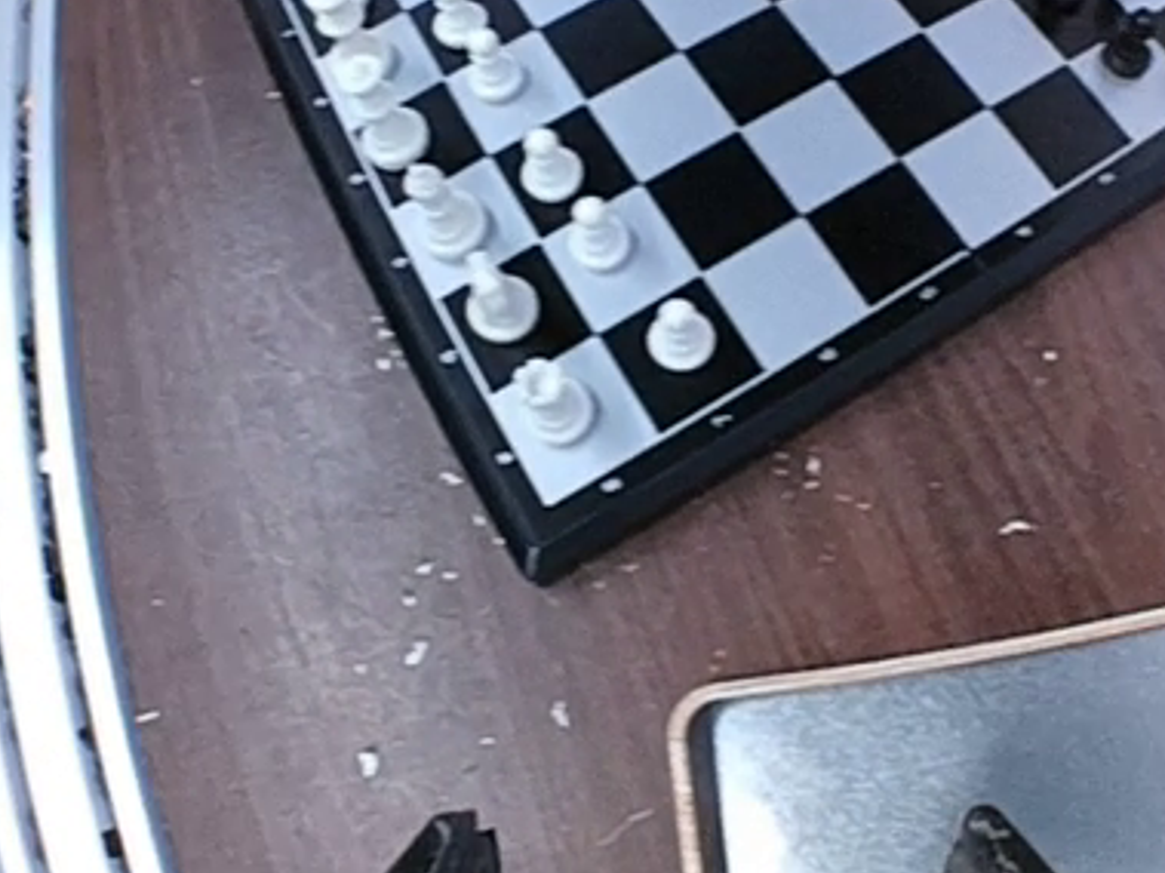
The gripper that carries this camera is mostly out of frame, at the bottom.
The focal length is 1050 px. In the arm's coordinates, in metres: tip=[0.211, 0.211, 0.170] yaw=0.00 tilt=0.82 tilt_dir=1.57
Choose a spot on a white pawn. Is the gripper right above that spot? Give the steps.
White pawn: pixel (453, 216)
Spot straight below the gripper: (718, 783)
Gap right in the image: about -0.067 m
Gap up in the image: about 0.145 m
Image right, in the arm's axes = (cos(yaw), sin(yaw)) = (cos(0.00), sin(0.00)) = (1.000, 0.000)
Image up, in the arm's axes = (-sin(yaw), cos(yaw)) = (0.000, 1.000)
Move = gap right * image right + gap up * image up = -0.067 * (1.000, 0.000) + 0.145 * (0.000, 1.000) = (-0.067, 0.145) m
New position = tip + move = (0.211, 0.211) + (-0.067, 0.145) = (0.144, 0.356) m
Length of the move = sqrt((-0.067)^2 + 0.145^2) = 0.160 m
Lined up (within 0.02 m)? 0.160 >= 0.02, so no
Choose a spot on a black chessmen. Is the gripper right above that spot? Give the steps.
Black chessmen: pixel (1129, 50)
Spot straight below the gripper: (718, 783)
Gap right in the image: about 0.127 m
Gap up in the image: about 0.194 m
Image right, in the arm's axes = (cos(yaw), sin(yaw)) = (cos(0.00), sin(0.00)) = (1.000, 0.000)
Image up, in the arm's axes = (-sin(yaw), cos(yaw)) = (0.000, 1.000)
Move = gap right * image right + gap up * image up = 0.127 * (1.000, 0.000) + 0.194 * (0.000, 1.000) = (0.127, 0.194) m
New position = tip + move = (0.211, 0.211) + (0.127, 0.194) = (0.338, 0.405) m
Length of the move = sqrt(0.127^2 + 0.194^2) = 0.232 m
Lined up (within 0.02 m)? 0.232 >= 0.02, so no
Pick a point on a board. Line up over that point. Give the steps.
Board: pixel (837, 118)
Spot straight below the gripper: (718, 783)
Gap right in the image: about 0.038 m
Gap up in the image: about 0.175 m
Image right, in the arm's axes = (cos(yaw), sin(yaw)) = (cos(0.00), sin(0.00)) = (1.000, 0.000)
Image up, in the arm's axes = (-sin(yaw), cos(yaw)) = (0.000, 1.000)
Move = gap right * image right + gap up * image up = 0.038 * (1.000, 0.000) + 0.175 * (0.000, 1.000) = (0.038, 0.175) m
New position = tip + move = (0.211, 0.211) + (0.038, 0.175) = (0.249, 0.386) m
Length of the move = sqrt(0.038^2 + 0.175^2) = 0.179 m
Lined up already (within 0.02 m)? 0.179 >= 0.02, so no
